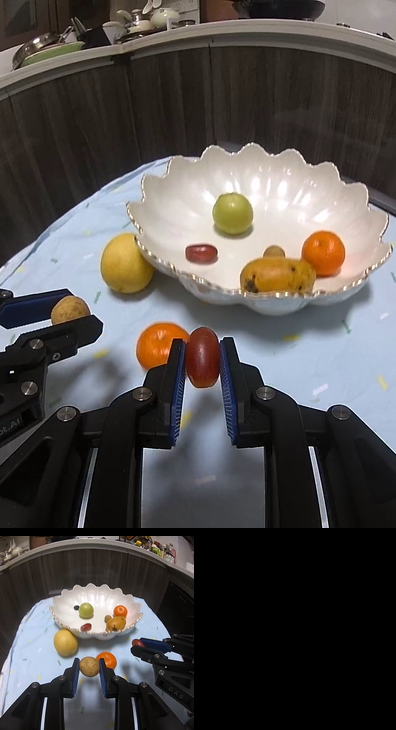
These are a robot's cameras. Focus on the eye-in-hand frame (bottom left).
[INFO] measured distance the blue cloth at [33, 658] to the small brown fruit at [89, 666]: 176 millimeters
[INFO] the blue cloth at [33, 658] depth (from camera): 187 millimeters
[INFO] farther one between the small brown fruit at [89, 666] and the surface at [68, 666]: The surface at [68, 666]
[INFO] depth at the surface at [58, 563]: 451 millimeters
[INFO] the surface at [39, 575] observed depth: 487 millimeters
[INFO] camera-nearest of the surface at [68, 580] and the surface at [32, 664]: The surface at [32, 664]
